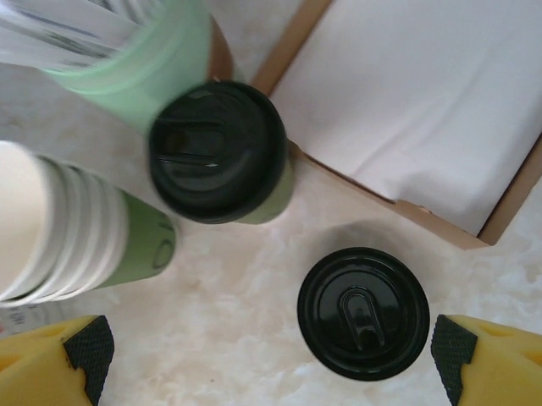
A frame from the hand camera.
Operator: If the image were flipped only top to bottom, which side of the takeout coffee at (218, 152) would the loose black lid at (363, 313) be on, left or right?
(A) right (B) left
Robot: A
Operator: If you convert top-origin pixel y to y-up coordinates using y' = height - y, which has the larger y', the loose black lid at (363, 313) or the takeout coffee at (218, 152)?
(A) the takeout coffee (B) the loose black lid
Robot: A
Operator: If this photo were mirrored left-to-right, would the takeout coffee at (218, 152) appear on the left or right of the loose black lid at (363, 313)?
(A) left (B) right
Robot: B
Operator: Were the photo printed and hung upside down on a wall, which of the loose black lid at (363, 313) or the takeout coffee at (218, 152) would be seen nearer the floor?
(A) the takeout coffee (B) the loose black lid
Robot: A
